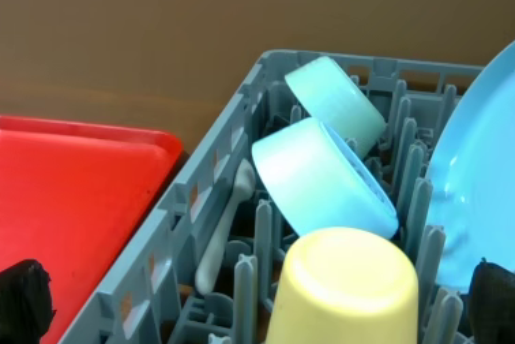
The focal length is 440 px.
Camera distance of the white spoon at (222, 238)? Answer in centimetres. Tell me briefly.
Around 34.1 cm.
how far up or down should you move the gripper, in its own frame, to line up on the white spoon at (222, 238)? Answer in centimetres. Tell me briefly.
Go 15.3 cm down.
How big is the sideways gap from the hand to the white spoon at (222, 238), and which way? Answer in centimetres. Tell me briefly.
Close to 2.9 cm to the left.
